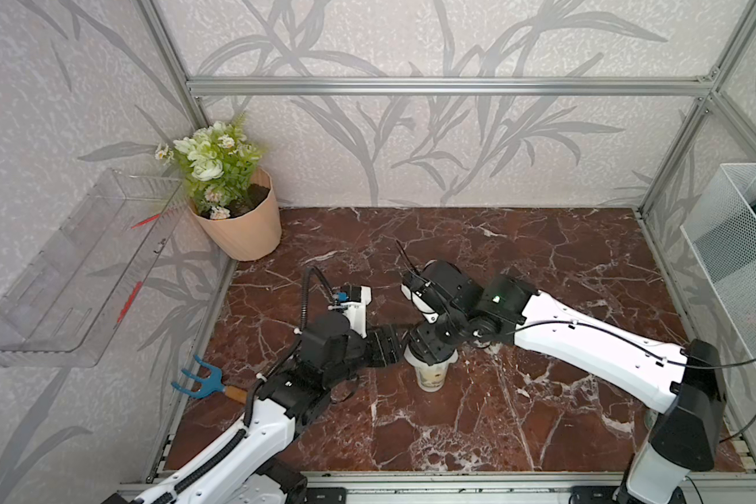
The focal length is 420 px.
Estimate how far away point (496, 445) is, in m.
0.824
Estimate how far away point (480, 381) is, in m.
0.907
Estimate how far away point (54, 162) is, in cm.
65.2
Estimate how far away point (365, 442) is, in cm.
82.8
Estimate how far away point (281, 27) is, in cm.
88.2
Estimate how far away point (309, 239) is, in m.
1.163
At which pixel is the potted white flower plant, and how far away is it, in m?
(233, 197), 1.042 m
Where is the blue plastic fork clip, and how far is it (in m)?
(212, 384), 0.902 m
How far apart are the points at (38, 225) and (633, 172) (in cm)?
129.4
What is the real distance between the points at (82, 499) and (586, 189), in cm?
130.6
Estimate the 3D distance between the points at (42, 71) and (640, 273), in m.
1.260
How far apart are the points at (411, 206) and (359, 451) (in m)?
0.675
